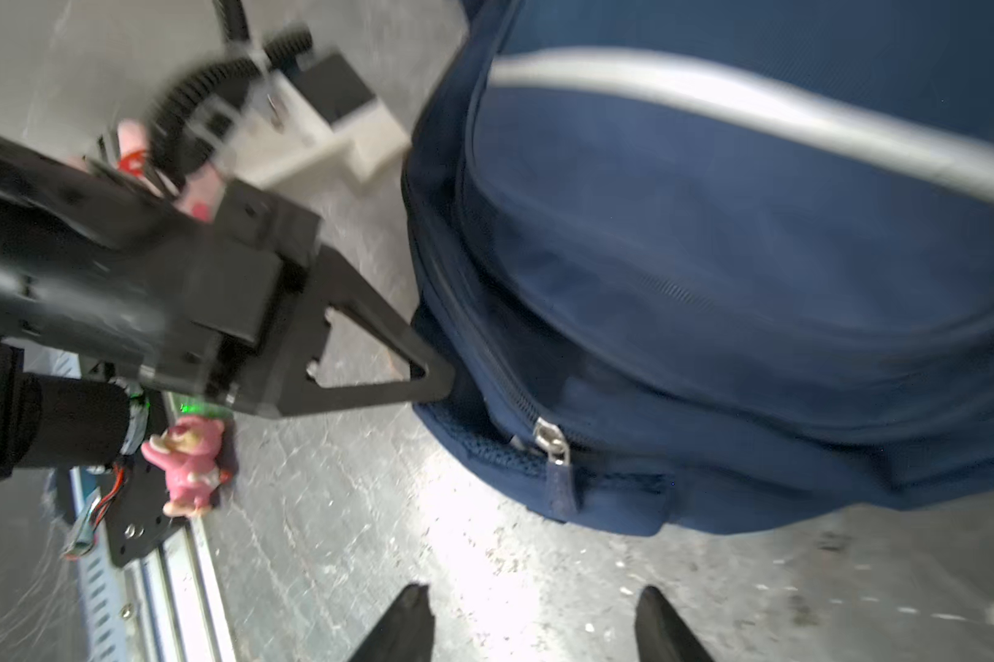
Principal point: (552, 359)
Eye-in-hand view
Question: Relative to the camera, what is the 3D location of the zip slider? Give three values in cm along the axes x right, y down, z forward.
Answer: 0.4, 2.4, 15.4

